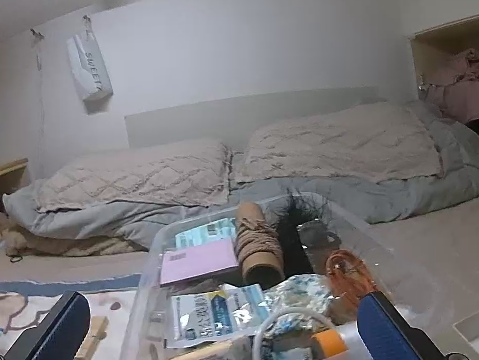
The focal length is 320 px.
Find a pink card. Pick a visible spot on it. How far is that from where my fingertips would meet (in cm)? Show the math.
Where the fingertips would meet: at (228, 290), depth ≈ 12.9 cm
Pink card: at (207, 258), depth ≈ 37.7 cm
Ahead = object depth - fingertip depth = 37.7 - 12.9 = 24.8 cm
Right of the fingertips ≈ -2.4 cm
Down from the fingertips ≈ 3.0 cm
Distance = √(ahead² + right² + down²) = √(24.8² + (-2.4)² + 3.0²) = 25.1 cm
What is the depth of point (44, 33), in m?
1.16
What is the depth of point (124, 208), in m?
0.92
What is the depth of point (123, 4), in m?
1.16
